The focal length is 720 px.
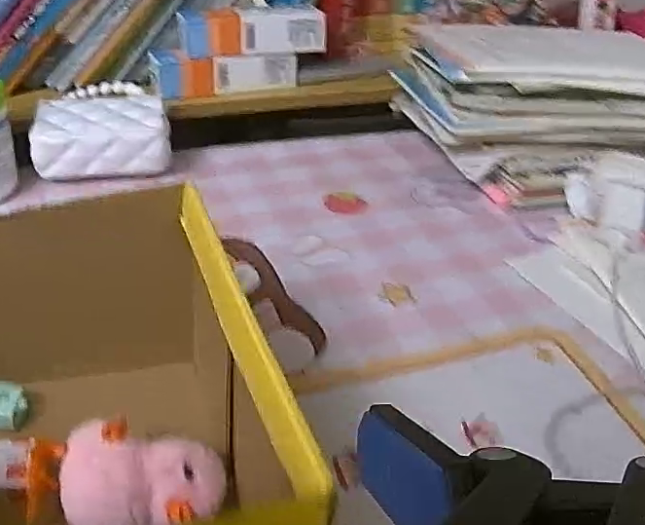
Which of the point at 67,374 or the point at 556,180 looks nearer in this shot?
the point at 67,374

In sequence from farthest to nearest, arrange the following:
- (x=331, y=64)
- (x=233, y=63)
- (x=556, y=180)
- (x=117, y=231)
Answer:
1. (x=331, y=64)
2. (x=233, y=63)
3. (x=556, y=180)
4. (x=117, y=231)

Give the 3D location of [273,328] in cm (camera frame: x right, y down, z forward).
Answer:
(-3.2, 4.3, 47.7)

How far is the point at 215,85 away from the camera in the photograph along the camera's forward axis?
73.2 cm

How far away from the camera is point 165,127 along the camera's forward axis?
2.071ft

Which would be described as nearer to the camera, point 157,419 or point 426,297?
point 157,419

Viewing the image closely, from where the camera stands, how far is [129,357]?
42.4 cm

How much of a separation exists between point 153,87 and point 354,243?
0.311 meters

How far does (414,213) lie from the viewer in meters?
0.624

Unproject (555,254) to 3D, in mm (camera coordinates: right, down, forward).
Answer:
(192, -5, 574)

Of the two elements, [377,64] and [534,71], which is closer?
[534,71]

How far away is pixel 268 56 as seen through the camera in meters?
0.740

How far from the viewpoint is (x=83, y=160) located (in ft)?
2.039

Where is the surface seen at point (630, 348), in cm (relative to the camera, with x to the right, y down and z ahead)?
(21.7, 5.9, 47.2)

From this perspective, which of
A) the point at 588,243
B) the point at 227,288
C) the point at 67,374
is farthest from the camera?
the point at 588,243

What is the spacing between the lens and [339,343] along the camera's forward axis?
1.536ft

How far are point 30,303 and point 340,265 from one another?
0.244m

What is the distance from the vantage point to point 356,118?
798mm

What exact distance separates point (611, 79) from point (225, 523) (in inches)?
21.64

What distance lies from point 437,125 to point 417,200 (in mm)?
69

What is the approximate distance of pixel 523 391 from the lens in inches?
17.29

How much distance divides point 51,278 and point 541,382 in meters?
0.304

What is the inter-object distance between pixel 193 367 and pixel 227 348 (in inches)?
4.70
